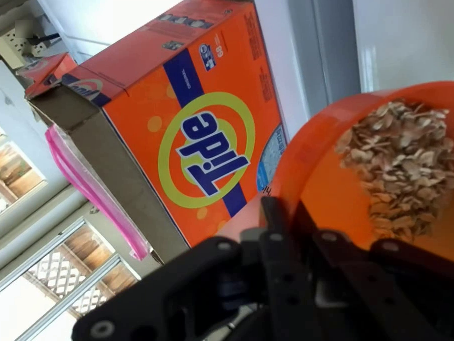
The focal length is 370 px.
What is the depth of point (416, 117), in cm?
18.4
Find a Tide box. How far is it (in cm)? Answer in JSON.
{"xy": [174, 87], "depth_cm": 34.2}
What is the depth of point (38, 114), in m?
0.363
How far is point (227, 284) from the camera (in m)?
0.121
